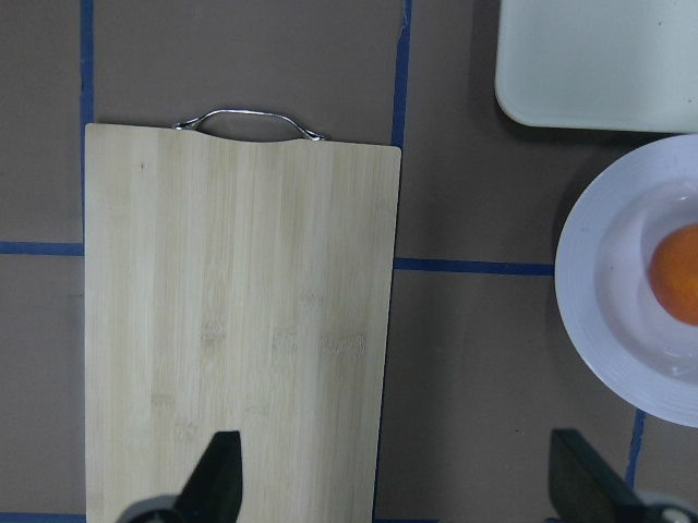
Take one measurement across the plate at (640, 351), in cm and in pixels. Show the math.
True size: about 20.5 cm
Opposite edges: (626, 155), (626, 400)
Size in the image = 400 - 155 = 245 px
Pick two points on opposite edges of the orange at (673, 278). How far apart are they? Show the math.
True size: about 6.9 cm
Opposite edges: (673, 232), (673, 316)
Size in the image = 316 - 232 = 84 px
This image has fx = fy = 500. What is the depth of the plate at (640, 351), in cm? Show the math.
Depth = focal length * true size / size in the image = 500 * 20.5 / 245 = 41.8 cm
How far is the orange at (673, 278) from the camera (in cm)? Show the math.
Depth = focal length * true size / size in the image = 500 * 6.9 / 84 = 41.1 cm
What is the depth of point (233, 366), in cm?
40.6
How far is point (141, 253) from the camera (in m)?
0.39
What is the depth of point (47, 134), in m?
0.38
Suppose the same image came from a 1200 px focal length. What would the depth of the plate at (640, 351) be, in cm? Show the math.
Depth = focal length * true size / size in the image = 1200 * 20.5 / 245 = 100.4 cm
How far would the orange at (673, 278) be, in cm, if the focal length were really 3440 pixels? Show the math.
Depth = focal length * true size / size in the image = 3440 * 6.9 / 84 = 282.6 cm
